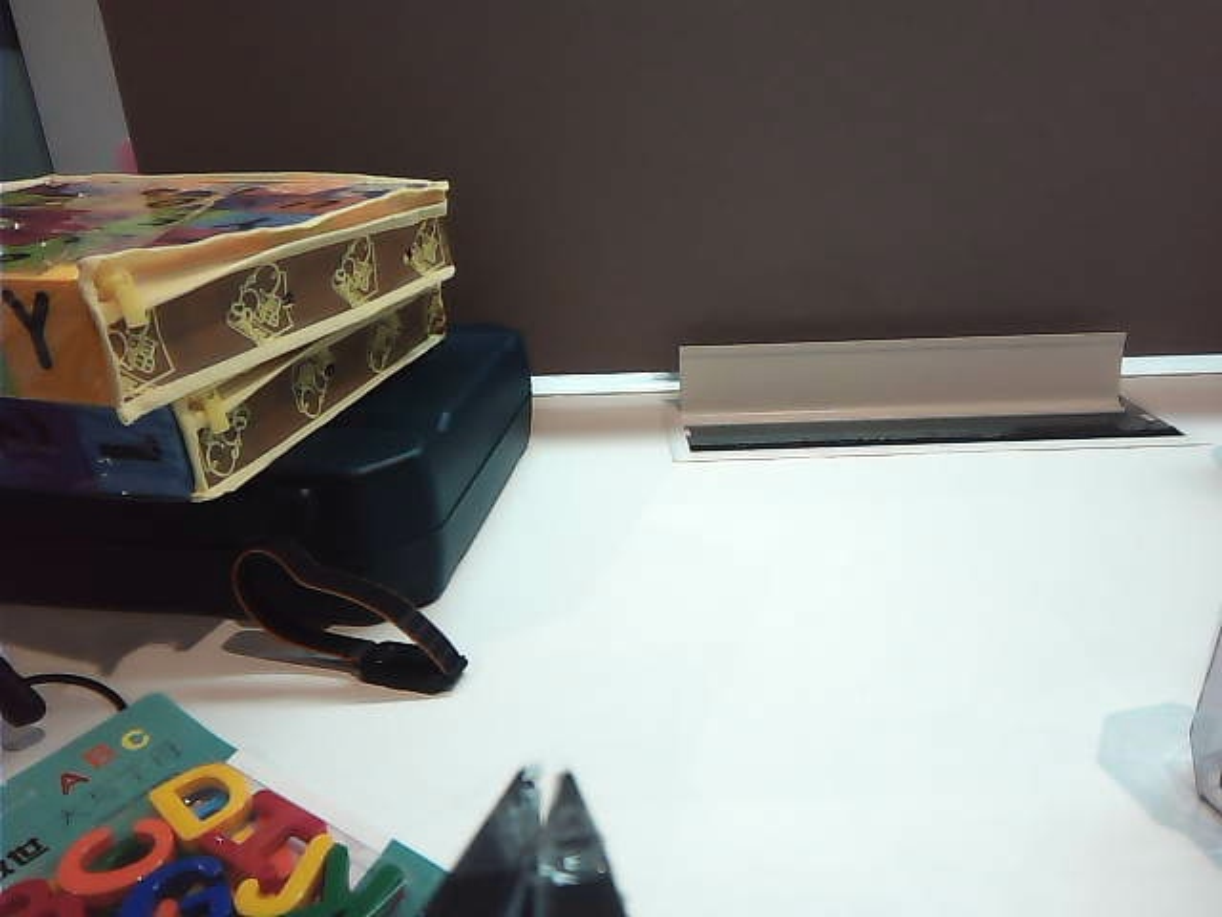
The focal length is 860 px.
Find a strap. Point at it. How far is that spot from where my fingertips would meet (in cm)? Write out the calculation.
Where the fingertips would meet: at (542, 808), depth ≈ 9.5 cm
Strap: at (426, 667), depth ≈ 40.4 cm
Ahead = object depth - fingertip depth = 40.4 - 9.5 = 30.9 cm
Right of the fingertips ≈ -8.4 cm
Down from the fingertips ≈ 5.8 cm
Straight-line distance = sqrt(ahead^2 + right^2 + down^2) = sqrt(30.9^2 + (-8.4)^2 + 5.8^2) = 32.5 cm
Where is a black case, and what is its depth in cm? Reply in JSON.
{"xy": [388, 495], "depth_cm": 42.6}
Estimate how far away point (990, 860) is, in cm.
31.0
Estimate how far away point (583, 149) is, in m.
0.679
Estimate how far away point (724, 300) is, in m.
0.732
